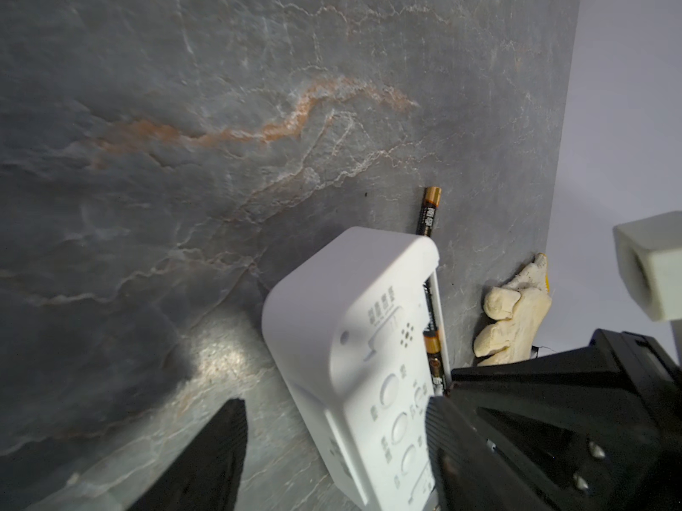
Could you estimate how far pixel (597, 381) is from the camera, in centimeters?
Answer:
It's roughly 13.2 cm from the lens.
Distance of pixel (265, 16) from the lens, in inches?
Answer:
Somewhere near 4.2 in.
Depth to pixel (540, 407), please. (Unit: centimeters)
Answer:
Looks like 12.5 cm.
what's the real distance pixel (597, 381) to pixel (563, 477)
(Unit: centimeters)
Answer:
About 4.3 cm, straight-line.
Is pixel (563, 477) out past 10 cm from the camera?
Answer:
Yes.
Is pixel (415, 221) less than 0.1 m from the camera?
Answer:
No.
